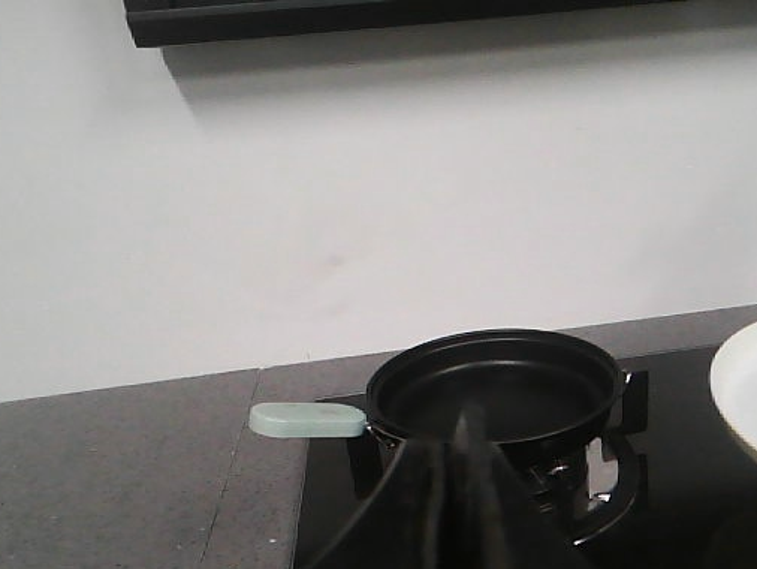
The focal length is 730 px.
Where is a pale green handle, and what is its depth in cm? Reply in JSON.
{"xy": [282, 420], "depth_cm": 38.9}
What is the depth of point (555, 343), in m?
0.537
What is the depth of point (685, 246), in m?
0.771
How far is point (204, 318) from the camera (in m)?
0.737
